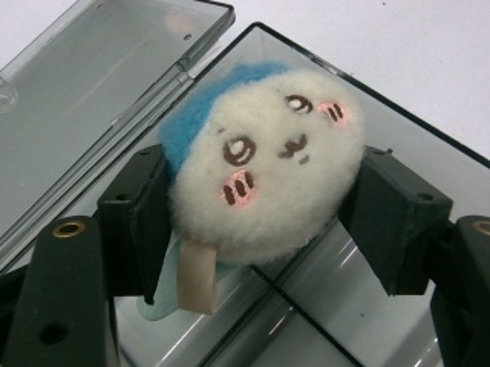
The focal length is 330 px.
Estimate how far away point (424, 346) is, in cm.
11.1
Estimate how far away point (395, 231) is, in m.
0.072
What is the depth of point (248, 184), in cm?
7.6
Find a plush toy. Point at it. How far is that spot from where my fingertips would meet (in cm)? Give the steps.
Where the fingertips would meet: pixel (264, 202), depth ≈ 11.2 cm
Plush toy: pixel (262, 138), depth ≈ 7.7 cm
Forward = object depth - fingertip depth = 7.7 - 11.2 = -3.5 cm
Right of the fingertips ≈ -0.4 cm
Down from the fingertips ≈ -1.7 cm
Distance = sqrt(forward^2 + right^2 + down^2) = sqrt((-3.5)^2 + (-0.4)^2 + (-1.7)^2) = 3.9 cm
